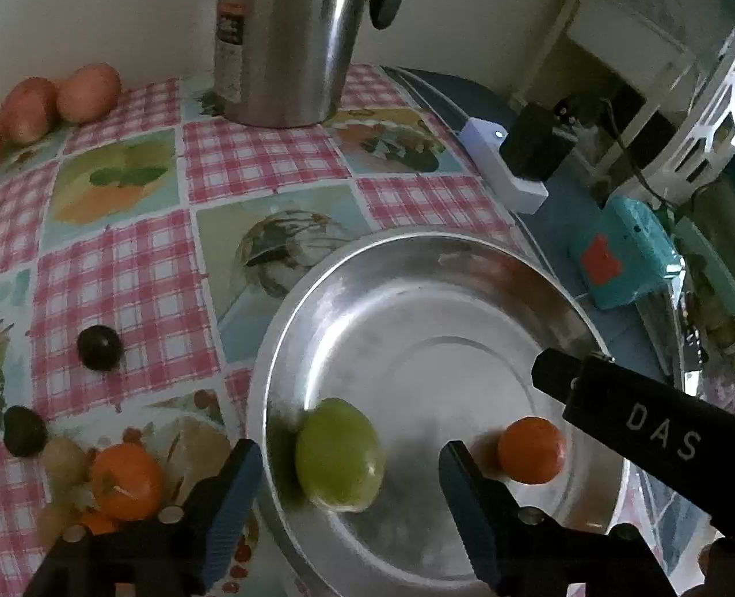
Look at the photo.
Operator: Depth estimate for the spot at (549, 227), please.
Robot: The spot at (549, 227) appears at a camera distance of 31.4 centimeters.
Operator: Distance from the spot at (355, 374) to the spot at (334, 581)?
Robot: The distance from the spot at (334, 581) to the spot at (355, 374) is 10.6 centimeters.
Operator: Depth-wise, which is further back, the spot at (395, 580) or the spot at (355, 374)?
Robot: Of the spot at (395, 580) and the spot at (355, 374), the more distant from the viewpoint is the spot at (355, 374).
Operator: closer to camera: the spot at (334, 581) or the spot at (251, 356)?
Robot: When the spot at (334, 581) and the spot at (251, 356) are compared by distance to the camera, the closer is the spot at (334, 581).
